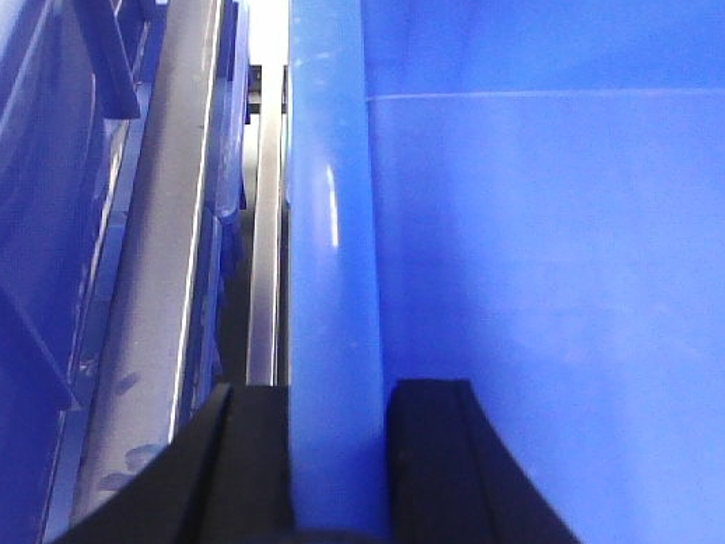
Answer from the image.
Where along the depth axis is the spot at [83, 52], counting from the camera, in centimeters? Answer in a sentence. The camera is separated from the spot at [83, 52] by 32.3 centimeters.
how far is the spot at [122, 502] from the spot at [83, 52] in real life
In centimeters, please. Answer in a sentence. The straight-line distance between the spot at [83, 52] and the spot at [122, 502] is 29.8 centimeters.
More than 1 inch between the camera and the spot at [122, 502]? Yes.
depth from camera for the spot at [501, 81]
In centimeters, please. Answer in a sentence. Relative to the camera, the spot at [501, 81] sits at a depth of 32.5 centimeters.
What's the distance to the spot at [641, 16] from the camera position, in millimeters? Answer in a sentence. The spot at [641, 16] lies at roughly 297 millimeters from the camera.
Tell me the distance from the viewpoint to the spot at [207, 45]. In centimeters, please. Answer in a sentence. The depth of the spot at [207, 45] is 41.6 centimeters.
